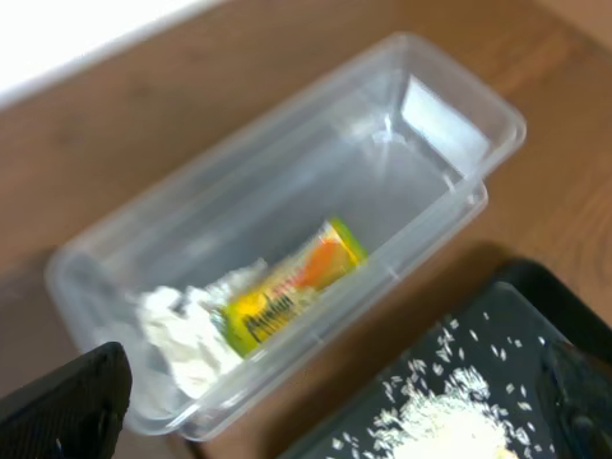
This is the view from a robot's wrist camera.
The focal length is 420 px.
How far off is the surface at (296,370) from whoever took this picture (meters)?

approx. 0.325 m

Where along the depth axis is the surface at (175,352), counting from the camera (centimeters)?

approx. 30.6 cm

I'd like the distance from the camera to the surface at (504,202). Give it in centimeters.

approx. 38.0 cm

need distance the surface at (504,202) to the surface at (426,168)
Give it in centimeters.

approx. 7.9 cm

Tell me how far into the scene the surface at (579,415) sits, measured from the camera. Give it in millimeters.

approx. 78 mm

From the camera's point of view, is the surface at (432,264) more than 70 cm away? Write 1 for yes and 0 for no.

0

